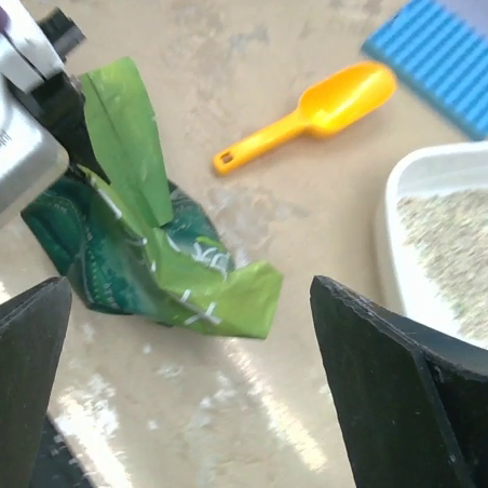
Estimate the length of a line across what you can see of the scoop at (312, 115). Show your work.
True size: about 22.4 cm
Endpoints: (216, 169), (391, 72)
Size in pixels = sqrt((391 - 216)^2 + (169 - 72)^2) = 200 px
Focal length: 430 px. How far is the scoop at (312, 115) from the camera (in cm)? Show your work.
Distance from the camera = focal length * true size / size in pixels = 430 * 22.4 / 200 = 48.2 cm
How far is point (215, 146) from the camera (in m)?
0.49
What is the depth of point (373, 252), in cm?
46.7
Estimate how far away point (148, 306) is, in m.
0.30
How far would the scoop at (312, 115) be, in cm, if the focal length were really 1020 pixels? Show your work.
Distance from the camera = focal length * true size / size in pixels = 1020 * 22.4 / 200 = 114.2 cm
